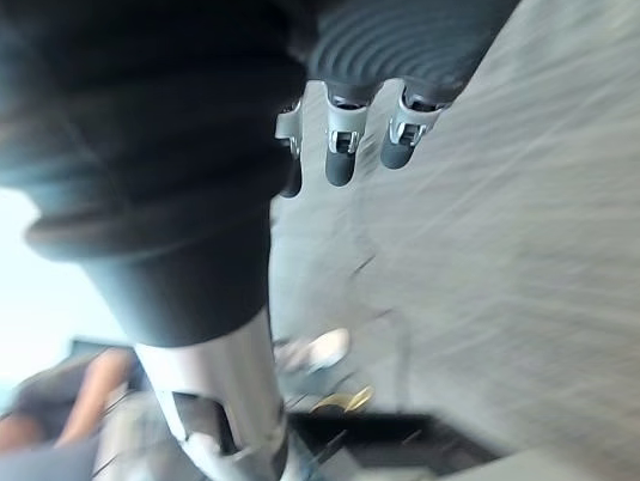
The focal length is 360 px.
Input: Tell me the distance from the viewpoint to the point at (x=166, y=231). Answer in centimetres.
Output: Its depth is about 9.1 cm.
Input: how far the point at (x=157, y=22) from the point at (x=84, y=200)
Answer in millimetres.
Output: roughly 43 mm
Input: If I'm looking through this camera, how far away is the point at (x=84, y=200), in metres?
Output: It's 0.083 m away.
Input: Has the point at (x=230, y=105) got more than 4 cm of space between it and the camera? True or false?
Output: true
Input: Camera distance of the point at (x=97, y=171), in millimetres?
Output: I'd say 79 mm.
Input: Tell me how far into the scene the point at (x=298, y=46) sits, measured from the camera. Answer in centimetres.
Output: Close to 9.7 cm.
